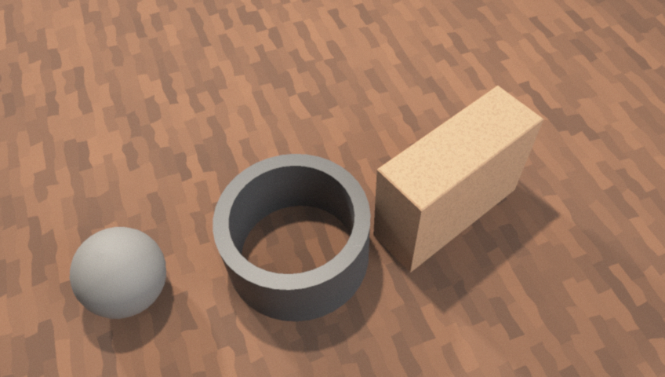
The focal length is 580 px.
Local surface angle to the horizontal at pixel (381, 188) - 90 degrees
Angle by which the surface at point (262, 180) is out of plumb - 0 degrees
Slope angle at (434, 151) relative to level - 0 degrees
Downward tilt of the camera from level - 56 degrees
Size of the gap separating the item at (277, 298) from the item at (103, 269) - 3 cm
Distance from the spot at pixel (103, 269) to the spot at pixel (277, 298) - 10 cm
